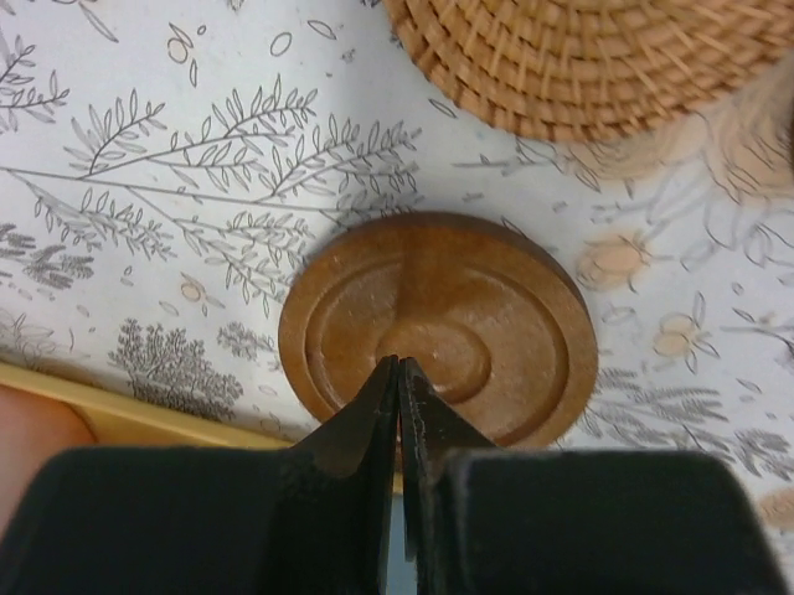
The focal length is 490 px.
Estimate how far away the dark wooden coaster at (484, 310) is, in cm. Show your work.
Actual size ≈ 10.2 cm
Edge pixels: (284, 304), (597, 345)
Size in pixels = √((597 − 284)² + (345 − 304)²) = 316 px
Depth = focal length × actual size / size in pixels = 490 × 10.2 / 316 = 15.8 cm
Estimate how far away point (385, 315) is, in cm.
16.2
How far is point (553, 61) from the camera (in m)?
0.114
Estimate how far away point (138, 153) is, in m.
0.151
